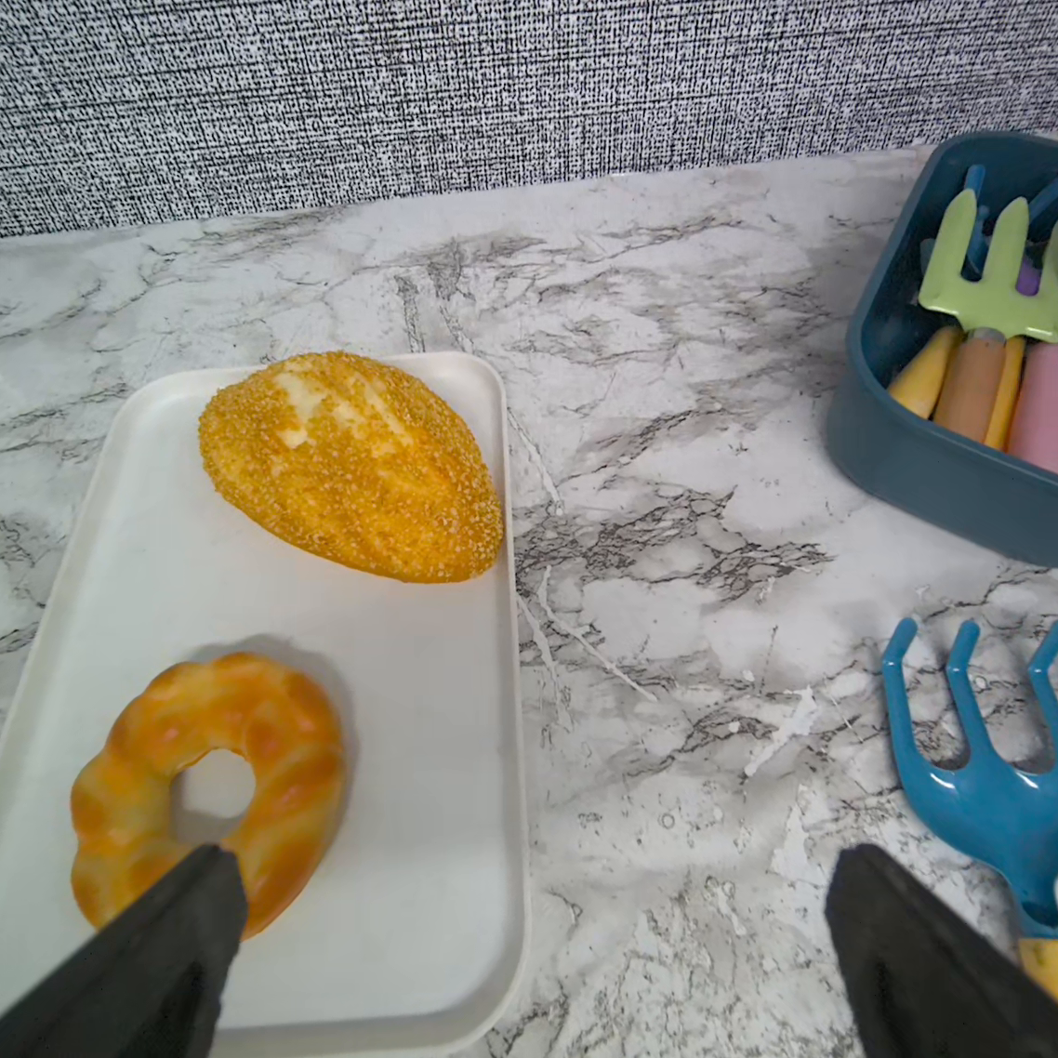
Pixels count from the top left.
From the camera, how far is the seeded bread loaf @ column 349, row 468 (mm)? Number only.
271
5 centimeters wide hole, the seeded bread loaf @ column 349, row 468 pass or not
Nope.
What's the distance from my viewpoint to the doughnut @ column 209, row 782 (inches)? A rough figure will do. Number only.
10
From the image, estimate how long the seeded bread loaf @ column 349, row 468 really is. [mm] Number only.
157
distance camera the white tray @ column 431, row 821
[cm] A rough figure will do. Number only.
25
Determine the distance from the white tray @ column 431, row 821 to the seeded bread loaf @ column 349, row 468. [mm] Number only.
141
